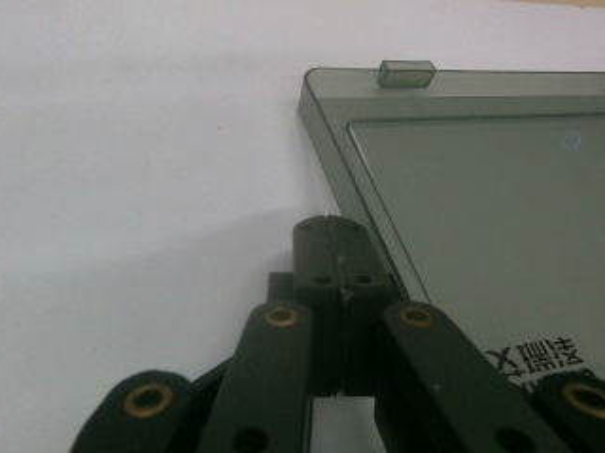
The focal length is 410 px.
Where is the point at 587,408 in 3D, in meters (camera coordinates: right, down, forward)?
(0.038, 0.024, 0.055)

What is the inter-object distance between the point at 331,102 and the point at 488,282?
0.237 feet

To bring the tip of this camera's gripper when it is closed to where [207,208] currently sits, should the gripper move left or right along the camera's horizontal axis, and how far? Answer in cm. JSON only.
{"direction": "left", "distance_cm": 3.2}

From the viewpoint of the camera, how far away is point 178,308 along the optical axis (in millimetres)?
100

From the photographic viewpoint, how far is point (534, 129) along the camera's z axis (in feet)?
0.548

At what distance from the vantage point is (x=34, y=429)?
0.267 feet

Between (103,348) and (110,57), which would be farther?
(110,57)

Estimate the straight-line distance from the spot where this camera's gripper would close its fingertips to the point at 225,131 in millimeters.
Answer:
49

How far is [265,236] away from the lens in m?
0.114

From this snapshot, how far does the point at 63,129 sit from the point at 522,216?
14.0 centimetres

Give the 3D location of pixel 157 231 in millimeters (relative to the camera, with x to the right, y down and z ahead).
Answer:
(-38, 1, 107)

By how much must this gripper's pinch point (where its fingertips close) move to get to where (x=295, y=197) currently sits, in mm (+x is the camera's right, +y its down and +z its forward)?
(-7, -16, 9)

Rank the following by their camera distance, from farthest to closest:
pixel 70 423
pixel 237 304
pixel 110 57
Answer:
1. pixel 110 57
2. pixel 237 304
3. pixel 70 423

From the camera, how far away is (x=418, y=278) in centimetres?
10.2

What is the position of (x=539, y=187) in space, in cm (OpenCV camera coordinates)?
(8.1, -1.3, 14.4)

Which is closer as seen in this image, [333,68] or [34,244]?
[34,244]

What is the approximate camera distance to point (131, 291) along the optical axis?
9.9 cm

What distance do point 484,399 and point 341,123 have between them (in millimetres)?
95

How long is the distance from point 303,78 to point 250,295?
0.075 m

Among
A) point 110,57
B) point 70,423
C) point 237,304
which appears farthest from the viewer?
point 110,57

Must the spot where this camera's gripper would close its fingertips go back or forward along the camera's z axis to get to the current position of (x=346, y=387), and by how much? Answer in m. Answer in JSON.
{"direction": "back", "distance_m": 0.037}

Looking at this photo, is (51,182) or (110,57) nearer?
(51,182)

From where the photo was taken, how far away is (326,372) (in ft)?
0.247

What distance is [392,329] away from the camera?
2.64 inches

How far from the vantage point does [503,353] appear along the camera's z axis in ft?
0.321

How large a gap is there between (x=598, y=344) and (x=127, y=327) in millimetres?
117

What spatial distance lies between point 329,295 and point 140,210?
0.200 feet
